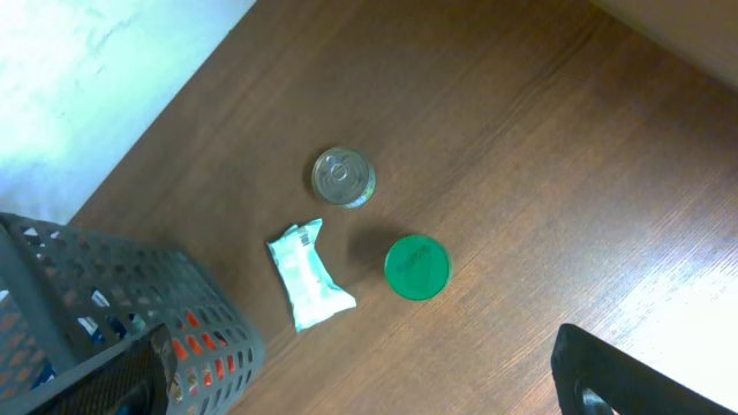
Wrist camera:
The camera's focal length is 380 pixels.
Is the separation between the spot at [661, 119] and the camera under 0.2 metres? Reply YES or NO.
NO.
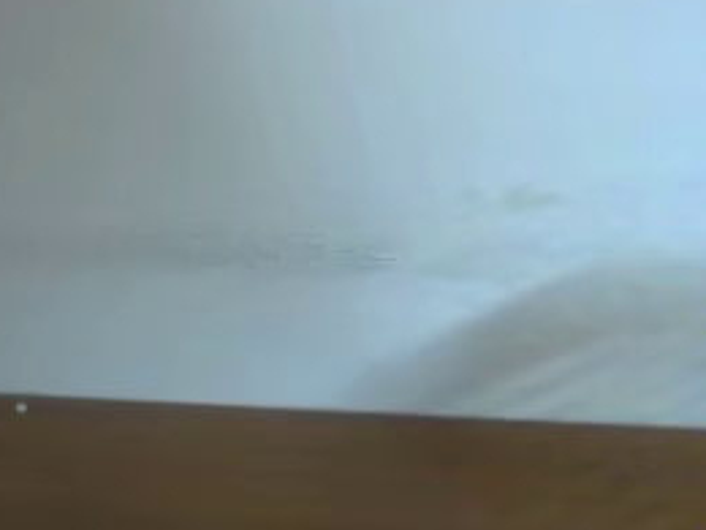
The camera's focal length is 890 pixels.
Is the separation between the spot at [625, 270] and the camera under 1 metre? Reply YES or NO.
YES.
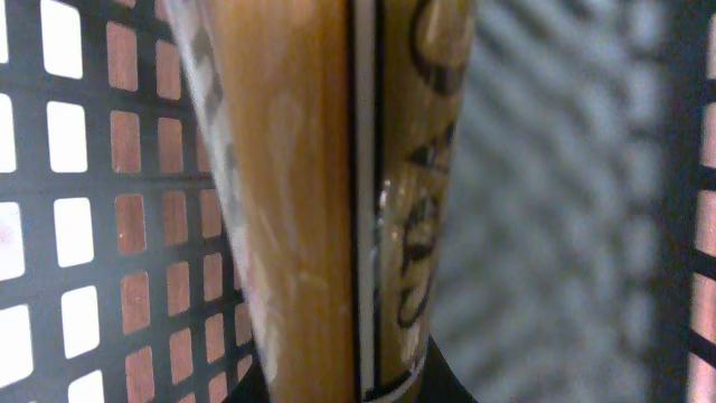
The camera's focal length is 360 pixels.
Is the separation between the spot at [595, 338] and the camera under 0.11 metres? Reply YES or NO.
NO.
